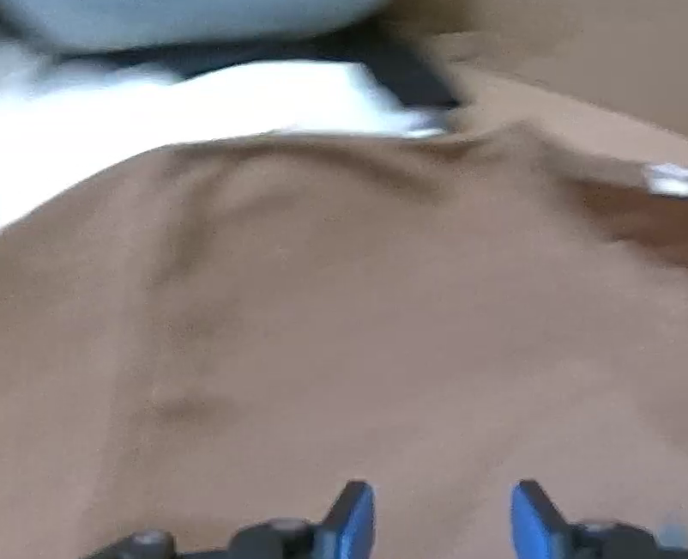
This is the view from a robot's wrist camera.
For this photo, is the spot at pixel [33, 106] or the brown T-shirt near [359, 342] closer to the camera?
brown T-shirt near [359, 342]
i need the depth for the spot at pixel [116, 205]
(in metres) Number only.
0.254
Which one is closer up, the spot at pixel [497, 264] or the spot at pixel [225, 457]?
spot at pixel [225, 457]
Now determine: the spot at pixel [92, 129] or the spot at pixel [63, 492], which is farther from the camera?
spot at pixel [92, 129]
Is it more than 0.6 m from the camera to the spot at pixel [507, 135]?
No.
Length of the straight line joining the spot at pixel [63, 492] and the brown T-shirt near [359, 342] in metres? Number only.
0.128
